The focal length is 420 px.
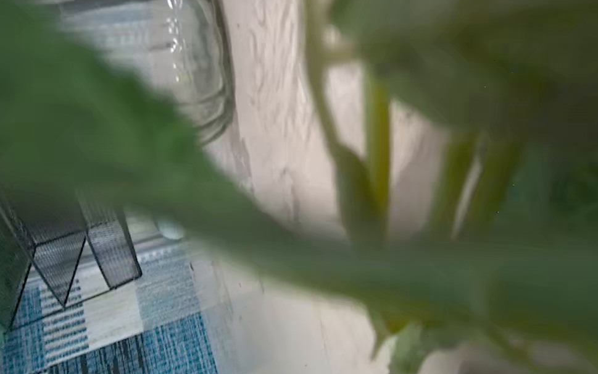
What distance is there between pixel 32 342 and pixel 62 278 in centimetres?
10.6

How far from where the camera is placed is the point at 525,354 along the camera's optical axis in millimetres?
68

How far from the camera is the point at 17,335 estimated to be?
0.835m

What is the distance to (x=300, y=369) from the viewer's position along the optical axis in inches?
8.94

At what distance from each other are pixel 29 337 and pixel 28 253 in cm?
16.4

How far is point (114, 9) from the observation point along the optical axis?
0.714ft

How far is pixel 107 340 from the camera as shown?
843mm

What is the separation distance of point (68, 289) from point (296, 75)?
84.0 centimetres

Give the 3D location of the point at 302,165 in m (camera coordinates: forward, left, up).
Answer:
(0.156, -0.003, 0.008)

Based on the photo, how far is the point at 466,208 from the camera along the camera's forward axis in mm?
71

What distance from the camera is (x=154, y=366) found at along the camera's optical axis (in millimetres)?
830

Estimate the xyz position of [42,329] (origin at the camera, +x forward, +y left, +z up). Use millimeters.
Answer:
(842, 432, -230)

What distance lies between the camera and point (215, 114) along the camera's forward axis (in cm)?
23.4

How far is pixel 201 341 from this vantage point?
857 millimetres

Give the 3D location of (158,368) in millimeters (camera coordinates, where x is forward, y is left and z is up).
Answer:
(829, 240, -304)
